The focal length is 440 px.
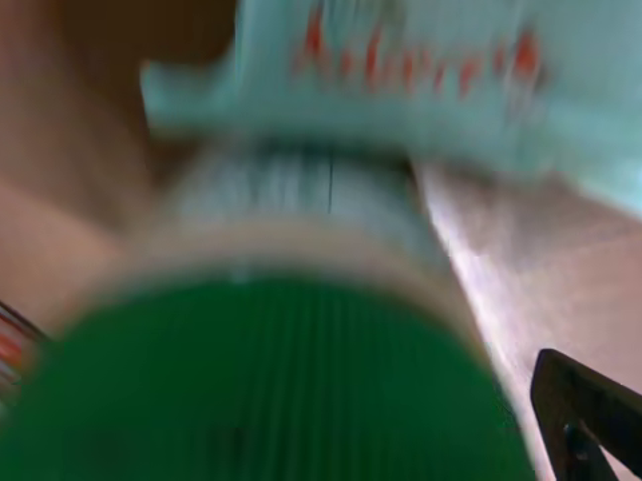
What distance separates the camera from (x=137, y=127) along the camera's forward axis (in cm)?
10.0

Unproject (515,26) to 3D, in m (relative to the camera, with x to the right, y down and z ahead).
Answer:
(0.029, -0.032, 0.065)

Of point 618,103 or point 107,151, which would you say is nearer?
point 618,103

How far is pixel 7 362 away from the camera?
0.12m

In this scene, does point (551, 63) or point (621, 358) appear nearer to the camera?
point (551, 63)

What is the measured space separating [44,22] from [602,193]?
0.377 ft

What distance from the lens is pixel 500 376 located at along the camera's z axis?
134mm

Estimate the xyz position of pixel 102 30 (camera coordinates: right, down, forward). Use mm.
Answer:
(-46, -44, 89)

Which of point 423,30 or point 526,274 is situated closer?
point 423,30

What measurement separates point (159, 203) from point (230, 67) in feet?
0.20

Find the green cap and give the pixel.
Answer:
(281, 388)

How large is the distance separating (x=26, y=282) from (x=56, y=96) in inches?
2.26

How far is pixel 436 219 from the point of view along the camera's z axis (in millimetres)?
109

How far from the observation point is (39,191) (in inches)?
4.25

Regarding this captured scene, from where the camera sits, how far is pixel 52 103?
97 millimetres

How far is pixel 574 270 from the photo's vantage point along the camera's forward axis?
115mm

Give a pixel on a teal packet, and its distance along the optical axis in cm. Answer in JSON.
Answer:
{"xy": [496, 92], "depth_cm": 6.7}

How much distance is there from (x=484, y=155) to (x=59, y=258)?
11.1 cm

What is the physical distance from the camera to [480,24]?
2.45 inches
